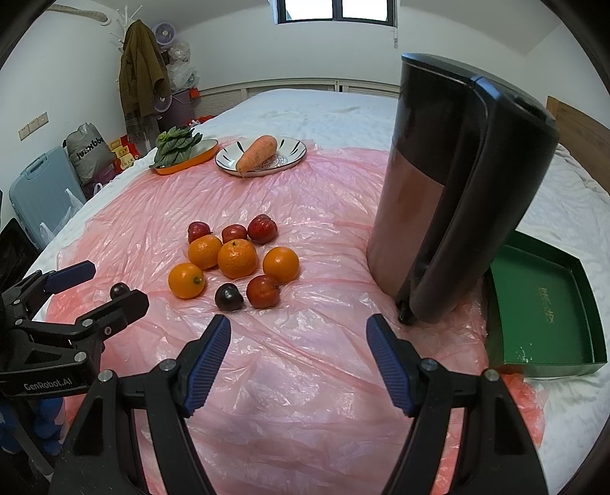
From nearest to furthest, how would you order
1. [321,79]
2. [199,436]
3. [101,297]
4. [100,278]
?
[199,436] → [101,297] → [100,278] → [321,79]

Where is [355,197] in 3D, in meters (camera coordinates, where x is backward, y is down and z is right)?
(-0.330, -0.085, 0.083)

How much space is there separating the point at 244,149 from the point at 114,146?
1.613 meters

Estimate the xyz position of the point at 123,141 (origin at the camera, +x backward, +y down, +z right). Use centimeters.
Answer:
(-132.4, -92.4, -141.1)

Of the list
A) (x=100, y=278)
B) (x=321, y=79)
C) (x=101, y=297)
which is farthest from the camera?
(x=321, y=79)

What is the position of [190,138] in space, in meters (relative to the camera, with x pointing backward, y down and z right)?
(-0.461, -0.277, -0.256)

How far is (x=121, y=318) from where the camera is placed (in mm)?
100

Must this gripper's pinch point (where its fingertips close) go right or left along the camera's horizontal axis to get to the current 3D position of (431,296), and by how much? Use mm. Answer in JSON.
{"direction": "right", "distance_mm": 79}

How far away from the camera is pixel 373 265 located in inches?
10.09

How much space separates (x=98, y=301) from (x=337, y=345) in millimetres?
279

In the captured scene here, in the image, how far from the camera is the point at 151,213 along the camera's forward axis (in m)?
0.321

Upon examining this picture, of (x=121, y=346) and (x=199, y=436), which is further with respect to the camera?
(x=121, y=346)

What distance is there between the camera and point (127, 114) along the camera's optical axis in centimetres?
118.4

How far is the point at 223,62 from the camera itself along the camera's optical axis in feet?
4.684

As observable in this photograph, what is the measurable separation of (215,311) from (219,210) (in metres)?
0.166

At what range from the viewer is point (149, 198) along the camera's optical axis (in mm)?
350

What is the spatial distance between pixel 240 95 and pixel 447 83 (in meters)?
2.143

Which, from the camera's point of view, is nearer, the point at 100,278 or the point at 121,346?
the point at 121,346

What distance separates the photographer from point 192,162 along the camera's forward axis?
44.6 centimetres

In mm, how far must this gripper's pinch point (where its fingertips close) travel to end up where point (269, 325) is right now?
76

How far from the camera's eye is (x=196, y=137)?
0.476m

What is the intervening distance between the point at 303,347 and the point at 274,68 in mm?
2032

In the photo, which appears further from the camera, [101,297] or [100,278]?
[100,278]

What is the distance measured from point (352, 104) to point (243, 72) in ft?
4.314

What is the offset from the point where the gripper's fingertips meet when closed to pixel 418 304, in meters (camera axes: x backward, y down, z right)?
(-0.009, -0.005, 0.078)

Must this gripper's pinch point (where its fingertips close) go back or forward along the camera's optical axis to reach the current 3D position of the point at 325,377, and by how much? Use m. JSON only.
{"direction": "forward", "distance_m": 0.031}

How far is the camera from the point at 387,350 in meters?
0.087
